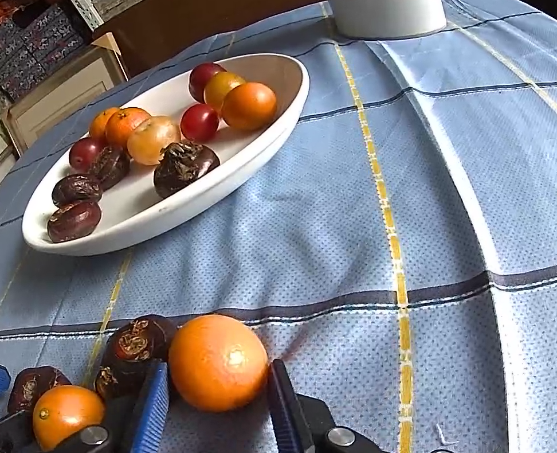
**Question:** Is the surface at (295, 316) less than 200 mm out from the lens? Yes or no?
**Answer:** yes

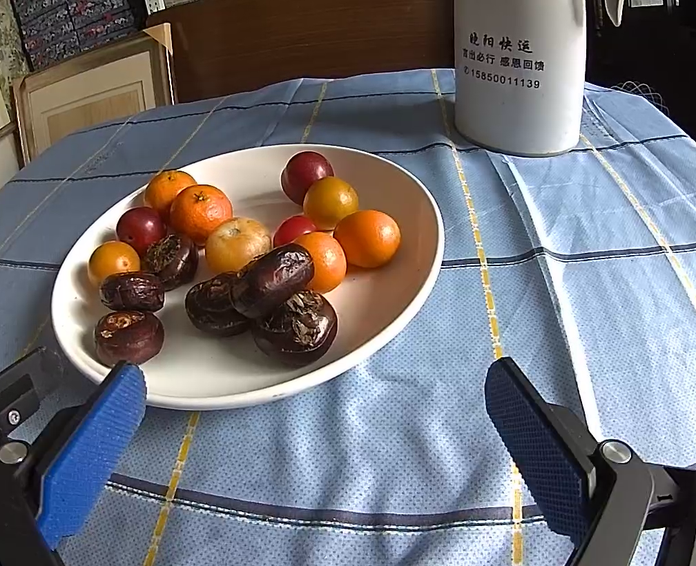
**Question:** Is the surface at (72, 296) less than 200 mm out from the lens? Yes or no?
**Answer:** no

